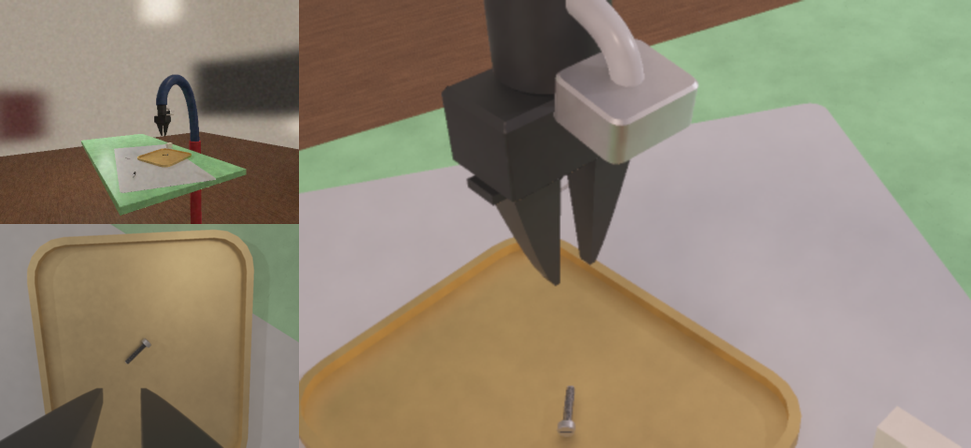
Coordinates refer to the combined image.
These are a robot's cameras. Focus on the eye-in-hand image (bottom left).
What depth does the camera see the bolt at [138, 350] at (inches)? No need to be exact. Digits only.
10
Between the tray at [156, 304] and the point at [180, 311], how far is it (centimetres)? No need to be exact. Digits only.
3
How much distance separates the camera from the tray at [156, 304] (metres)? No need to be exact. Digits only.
0.25
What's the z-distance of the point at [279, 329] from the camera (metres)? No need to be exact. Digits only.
0.27
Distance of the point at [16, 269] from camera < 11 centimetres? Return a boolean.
False
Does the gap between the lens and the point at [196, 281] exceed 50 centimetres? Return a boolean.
False
